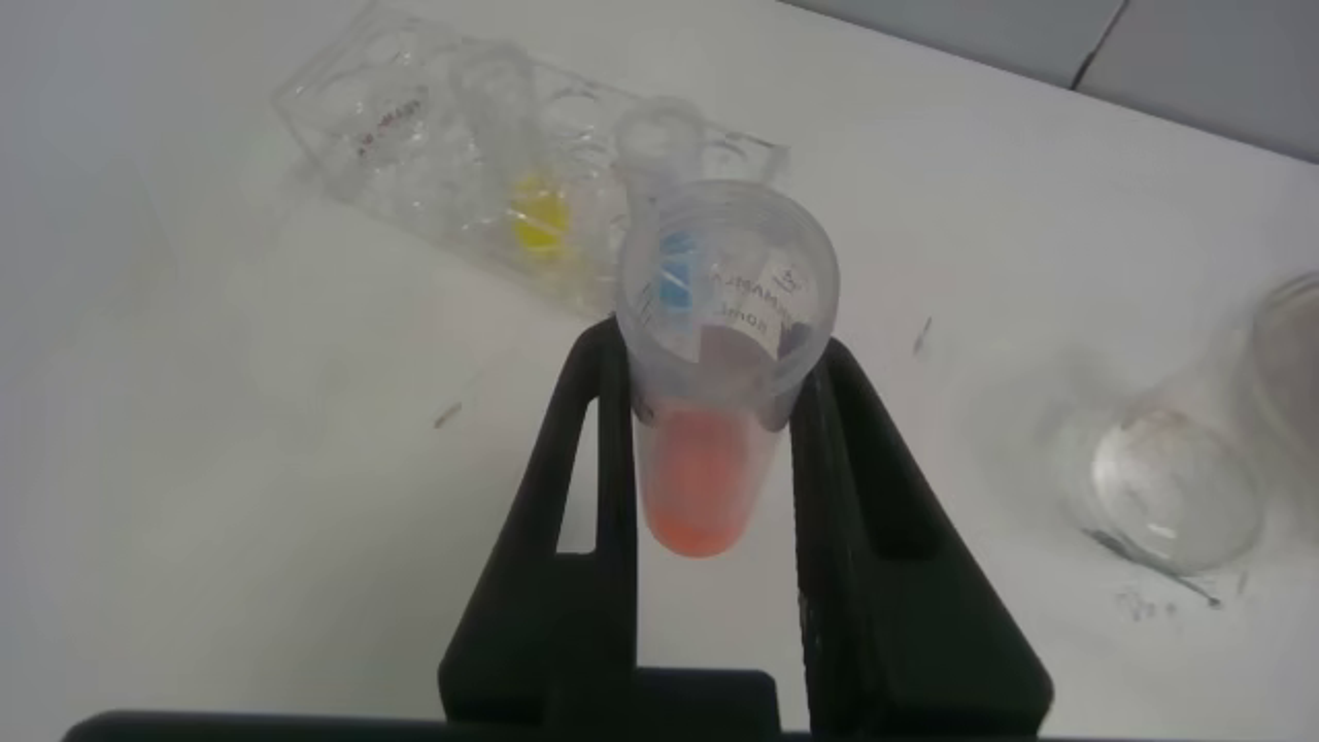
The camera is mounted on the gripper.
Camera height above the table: 29.2 cm.
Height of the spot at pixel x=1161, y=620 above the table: 0.0 cm.
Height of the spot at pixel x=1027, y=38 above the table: 2.3 cm.
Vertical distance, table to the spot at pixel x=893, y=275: 0.0 cm.
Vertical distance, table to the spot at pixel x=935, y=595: 21.2 cm.
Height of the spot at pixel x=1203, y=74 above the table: 2.9 cm.
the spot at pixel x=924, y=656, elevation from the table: 21.7 cm.
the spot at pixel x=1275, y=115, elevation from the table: 1.8 cm.
